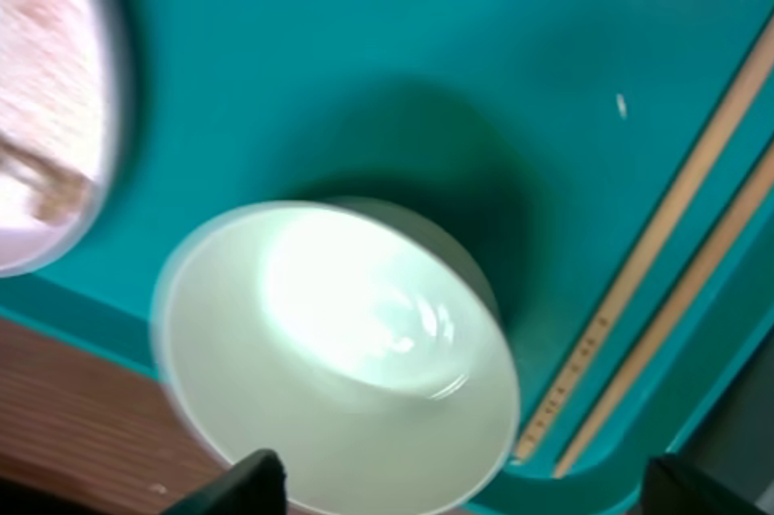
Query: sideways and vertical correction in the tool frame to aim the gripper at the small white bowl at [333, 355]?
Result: left: 54mm, down: 43mm
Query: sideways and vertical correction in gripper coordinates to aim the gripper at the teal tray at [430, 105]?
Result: left: 12mm, up: 54mm
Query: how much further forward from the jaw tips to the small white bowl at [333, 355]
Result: 110mm
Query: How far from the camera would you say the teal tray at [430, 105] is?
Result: 173mm
